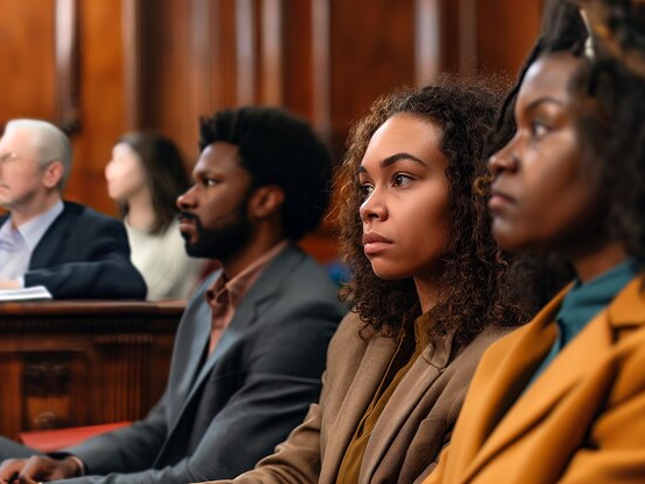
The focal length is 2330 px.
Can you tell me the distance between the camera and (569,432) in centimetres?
258

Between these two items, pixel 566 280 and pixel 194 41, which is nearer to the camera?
pixel 566 280

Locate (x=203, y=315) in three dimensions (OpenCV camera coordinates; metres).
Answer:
(-0.34, 0.21, 6.56)

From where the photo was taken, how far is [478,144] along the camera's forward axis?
4.35 metres

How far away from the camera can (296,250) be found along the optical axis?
6.50m

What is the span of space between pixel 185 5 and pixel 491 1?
6.37 ft

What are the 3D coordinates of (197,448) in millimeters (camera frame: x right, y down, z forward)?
(-299, 495, 5588)

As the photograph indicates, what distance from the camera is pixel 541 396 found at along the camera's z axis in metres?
2.65

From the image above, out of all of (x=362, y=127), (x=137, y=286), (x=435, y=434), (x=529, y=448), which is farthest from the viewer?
(x=137, y=286)

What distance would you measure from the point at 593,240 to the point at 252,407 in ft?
9.74

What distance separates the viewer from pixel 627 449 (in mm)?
2498

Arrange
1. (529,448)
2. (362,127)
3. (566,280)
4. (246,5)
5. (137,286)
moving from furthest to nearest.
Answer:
1. (246,5)
2. (137,286)
3. (362,127)
4. (566,280)
5. (529,448)

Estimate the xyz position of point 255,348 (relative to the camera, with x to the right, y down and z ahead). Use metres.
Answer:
(-0.17, 0.27, 5.87)

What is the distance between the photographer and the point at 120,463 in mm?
6216

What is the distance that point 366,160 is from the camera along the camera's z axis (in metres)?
4.34

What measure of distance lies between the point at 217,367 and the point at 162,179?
11.1ft

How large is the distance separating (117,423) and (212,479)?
1772 mm

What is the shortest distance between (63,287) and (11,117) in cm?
473

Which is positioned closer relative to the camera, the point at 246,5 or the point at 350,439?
the point at 350,439

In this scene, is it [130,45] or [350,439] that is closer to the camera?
[350,439]

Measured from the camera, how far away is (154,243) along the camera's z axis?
27.3 feet

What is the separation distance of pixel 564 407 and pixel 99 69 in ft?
33.8

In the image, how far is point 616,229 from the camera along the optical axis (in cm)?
256
